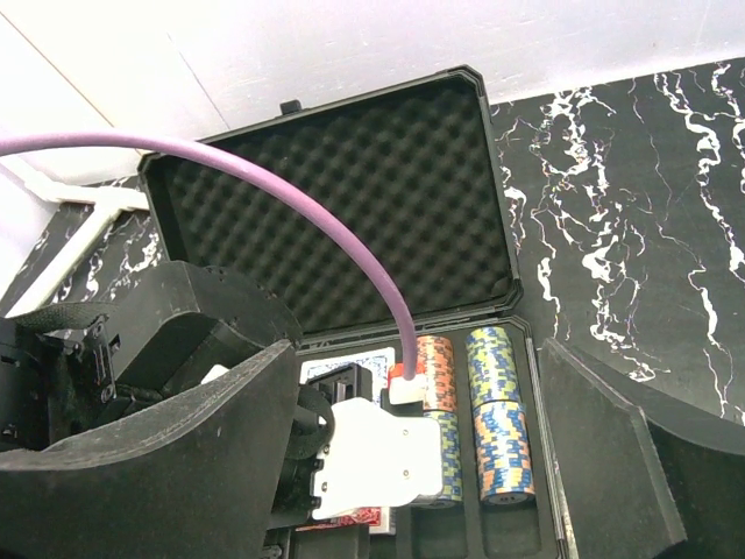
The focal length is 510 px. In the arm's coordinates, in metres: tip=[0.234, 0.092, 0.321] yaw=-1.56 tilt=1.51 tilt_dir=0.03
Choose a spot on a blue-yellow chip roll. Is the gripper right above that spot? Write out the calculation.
Blue-yellow chip roll: at (495, 387)
Where the gripper would land: (529, 526)
Error right in the picture ≈ -0.010 m
Error up in the picture ≈ 0.095 m
Picture right, in the arm's axes = (cos(yaw), sin(yaw)) = (cos(-1.56), sin(-1.56)) = (0.011, -1.000)
Picture up, in the arm's axes = (-sin(yaw), cos(yaw)) = (1.000, 0.011)
Move = error right * picture right + error up * picture up = -0.010 * (0.011, -1.000) + 0.095 * (1.000, 0.011) = (0.095, 0.011) m
Goal = tip + move = (0.234, 0.092) + (0.095, 0.011) = (0.329, 0.103) m
Length of the move = sqrt(0.095^2 + 0.011^2) = 0.096 m
Lined up (within 0.02 m)? 0.096 >= 0.02, so no
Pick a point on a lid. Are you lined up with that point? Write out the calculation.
Lid: at (385, 151)
Where the gripper would land: (529, 526)
Error right in the picture ≈ -0.075 m
Error up in the picture ≈ 0.294 m
Picture right, in the arm's axes = (cos(yaw), sin(yaw)) = (cos(-1.56), sin(-1.56)) = (0.011, -1.000)
Picture up, in the arm's axes = (-sin(yaw), cos(yaw)) = (1.000, 0.011)
Move = error right * picture right + error up * picture up = -0.075 * (0.011, -1.000) + 0.294 * (1.000, 0.011) = (0.293, 0.078) m
Goal = tip + move = (0.234, 0.092) + (0.293, 0.078) = (0.527, 0.170) m
Length of the move = sqrt(0.293^2 + 0.078^2) = 0.303 m
Lined up (within 0.02 m)? 0.303 >= 0.02, so no
